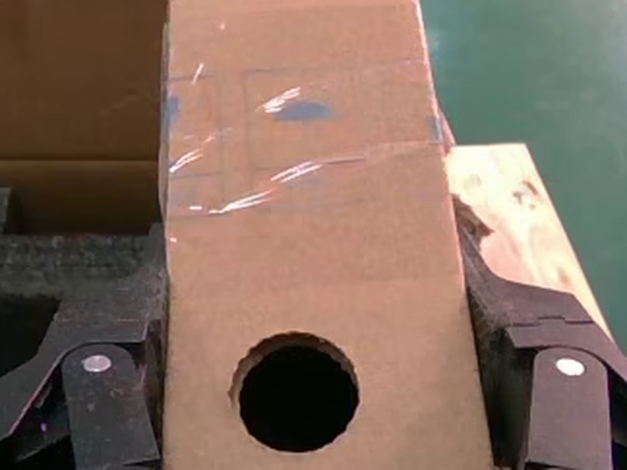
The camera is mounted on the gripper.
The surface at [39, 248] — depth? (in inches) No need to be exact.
~16 inches
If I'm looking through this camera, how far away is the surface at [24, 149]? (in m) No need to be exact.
~0.44 meters
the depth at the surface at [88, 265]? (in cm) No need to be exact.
~41 centimeters
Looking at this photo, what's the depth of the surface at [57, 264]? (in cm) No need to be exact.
~40 centimeters
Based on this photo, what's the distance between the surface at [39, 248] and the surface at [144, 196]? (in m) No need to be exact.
~0.08 meters
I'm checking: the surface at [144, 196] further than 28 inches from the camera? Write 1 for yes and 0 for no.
0
